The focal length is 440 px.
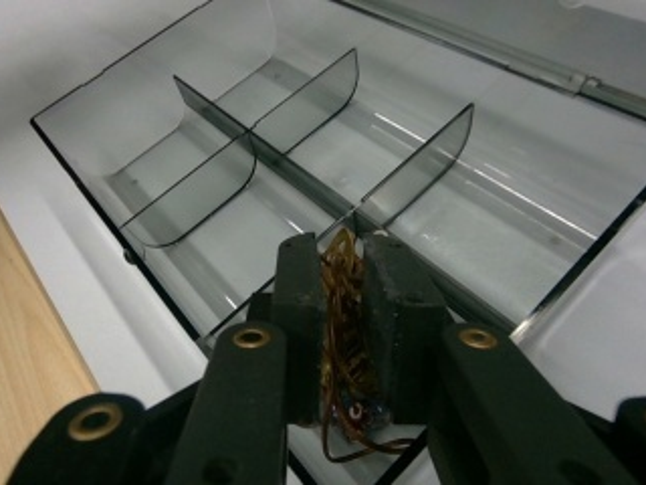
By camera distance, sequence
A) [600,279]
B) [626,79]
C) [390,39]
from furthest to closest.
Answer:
[390,39] → [626,79] → [600,279]

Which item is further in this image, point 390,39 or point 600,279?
point 390,39

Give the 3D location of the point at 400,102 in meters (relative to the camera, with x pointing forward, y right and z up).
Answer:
(0.197, 0.034, 0.062)

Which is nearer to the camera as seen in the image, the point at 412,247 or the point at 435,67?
the point at 412,247

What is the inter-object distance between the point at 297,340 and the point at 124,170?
0.169 meters

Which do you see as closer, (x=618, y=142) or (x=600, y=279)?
(x=600, y=279)

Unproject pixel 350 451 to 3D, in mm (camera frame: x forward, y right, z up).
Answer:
(124, 8, -59)

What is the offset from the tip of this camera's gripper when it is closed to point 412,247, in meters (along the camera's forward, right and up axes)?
(0.045, 0.028, 0.005)

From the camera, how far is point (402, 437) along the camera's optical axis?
0.406 feet

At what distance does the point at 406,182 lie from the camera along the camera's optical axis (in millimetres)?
155

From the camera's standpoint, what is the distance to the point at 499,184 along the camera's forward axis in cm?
16.6

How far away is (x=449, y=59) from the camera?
8.17 inches

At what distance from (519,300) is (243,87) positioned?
0.535 ft

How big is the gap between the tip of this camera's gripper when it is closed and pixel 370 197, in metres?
0.038

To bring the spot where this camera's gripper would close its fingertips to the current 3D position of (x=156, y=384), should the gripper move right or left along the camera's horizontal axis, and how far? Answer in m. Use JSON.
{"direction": "left", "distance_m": 0.061}

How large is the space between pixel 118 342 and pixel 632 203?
0.540 ft

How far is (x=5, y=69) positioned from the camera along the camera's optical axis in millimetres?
284

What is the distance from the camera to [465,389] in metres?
0.060

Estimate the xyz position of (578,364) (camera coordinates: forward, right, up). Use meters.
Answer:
(0.130, 0.074, -0.035)

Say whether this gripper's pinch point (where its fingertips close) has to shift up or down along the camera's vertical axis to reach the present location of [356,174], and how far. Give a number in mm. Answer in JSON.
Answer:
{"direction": "up", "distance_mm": 34}

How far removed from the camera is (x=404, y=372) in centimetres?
7.4

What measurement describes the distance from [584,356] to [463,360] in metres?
0.089

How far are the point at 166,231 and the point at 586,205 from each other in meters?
0.154

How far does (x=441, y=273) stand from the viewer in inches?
5.92

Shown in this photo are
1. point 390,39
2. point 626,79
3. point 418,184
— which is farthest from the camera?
point 390,39

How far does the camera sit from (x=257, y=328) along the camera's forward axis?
0.226 ft

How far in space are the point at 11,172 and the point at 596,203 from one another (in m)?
0.270
